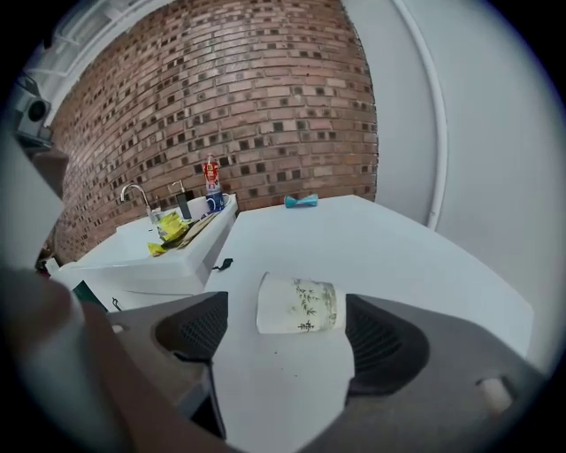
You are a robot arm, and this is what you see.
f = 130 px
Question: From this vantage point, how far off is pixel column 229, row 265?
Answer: 275 mm.

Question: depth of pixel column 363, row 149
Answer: 633 mm.

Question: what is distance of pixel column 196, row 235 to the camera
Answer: 322 mm.

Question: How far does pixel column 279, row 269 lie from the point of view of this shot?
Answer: 251 mm.

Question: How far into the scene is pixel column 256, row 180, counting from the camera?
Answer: 654 mm.

